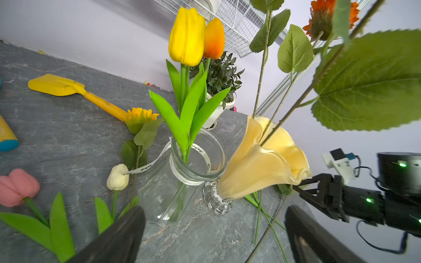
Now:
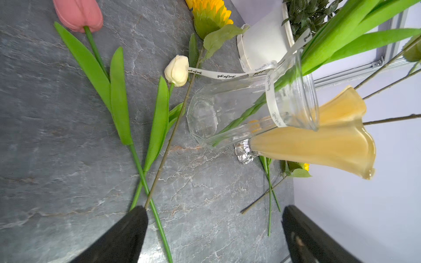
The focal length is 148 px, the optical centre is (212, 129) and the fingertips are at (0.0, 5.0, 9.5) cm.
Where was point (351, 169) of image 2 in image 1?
[282, 181]
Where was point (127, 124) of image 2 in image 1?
[72, 255]
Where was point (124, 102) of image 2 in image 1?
[67, 237]
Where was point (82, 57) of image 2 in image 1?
[21, 225]
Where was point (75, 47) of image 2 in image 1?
[14, 221]
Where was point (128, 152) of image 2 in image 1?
out of view
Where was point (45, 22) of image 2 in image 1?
out of view
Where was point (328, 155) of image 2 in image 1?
[264, 177]
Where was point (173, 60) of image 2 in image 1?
[111, 172]
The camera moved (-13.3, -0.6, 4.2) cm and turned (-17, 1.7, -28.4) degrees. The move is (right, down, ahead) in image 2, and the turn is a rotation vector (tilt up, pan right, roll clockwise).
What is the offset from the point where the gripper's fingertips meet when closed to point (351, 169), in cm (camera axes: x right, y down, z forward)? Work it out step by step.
In image 1: (282, 181)
Lens distortion: small
Without the rotation = (282, 181) rotated by (17, -1.7, 28.4) degrees = (252, 159)
Disparity in x = 252 - 351 = -99 px
Pixels from centre = 252 - 212 = 40 px
Depth = (focal length * move right - pixels from centre * move ahead) / disparity = (148 * (-13.3) - 40 * 4.2) / (-99) = (-1968.4 - 168) / (-99) = -2136.4 / (-99) = 21.6 cm
Right of the camera ~ 20.4 cm
Down from the camera ~ 5.4 cm
Offset = (right, down, depth) - fingertips = (20.4, 5.4, 21.6) - (0.0, 5.0, 9.5) = (20.4, 0.4, 12.1) cm
Would closing now pinch that exact spot? no
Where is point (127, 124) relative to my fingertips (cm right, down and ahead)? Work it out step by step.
In image 1: (72, 255)
Lens distortion: small
Without the rotation = (72, 255) rotated by (17, -1.7, 28.4) degrees = (51, 127)
Disparity in x = 51 - 127 = -76 px
Pixels from centre = 51 - 212 = -161 px
Depth = (focal length * move right - pixels from centre * move ahead) / disparity = (148 * (-13.3) - (-161) * 4.2) / (-76) = (-1968.4 - (-676.2)) / (-76) = -1292.2 / (-76) = 17.0 cm
Right of the camera = (x - centre x) * depth / focal length = (127 - 212) * 17.0 / 148 = -9.8 cm
Down from the camera = (y - centre y) * depth / focal length = (124 - 129) * 17.0 / 148 = -0.6 cm
Offset = (right, down, depth) - fingertips = (-9.8, -0.6, 17.0) - (0.0, 5.0, 9.5) = (-9.8, -5.6, 7.5) cm
Would closing now pinch that exact spot? no
